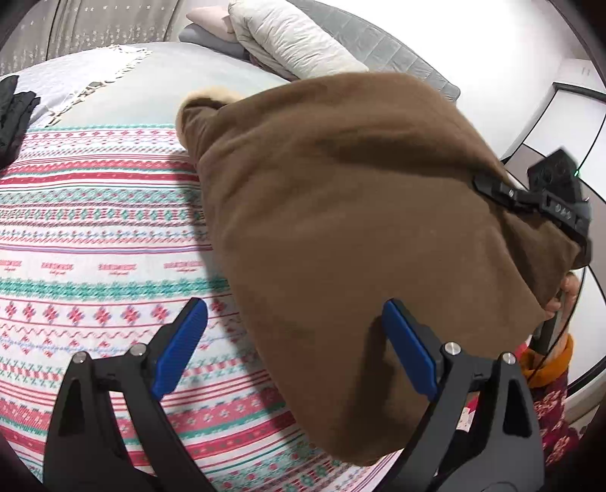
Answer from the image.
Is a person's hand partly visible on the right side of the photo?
Yes, it is.
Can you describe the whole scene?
A brown fabric item is held up above a bed by a black gripping device on the right, with a person's hand nearby. The bed has a striped cover in red, green and white, with pillows and a grey quilted headboard at the far end. Two black gripper fingers with blue pads are visible at the bottom of the view.
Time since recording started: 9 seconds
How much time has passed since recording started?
9 seconds have passed since recording started.
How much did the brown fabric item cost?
Can't tell from the photo.
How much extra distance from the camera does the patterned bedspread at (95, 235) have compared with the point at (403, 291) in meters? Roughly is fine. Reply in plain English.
My estimate is 0.04 metres.
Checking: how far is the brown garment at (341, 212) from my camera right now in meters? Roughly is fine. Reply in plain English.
Maybe 0.14 metres.
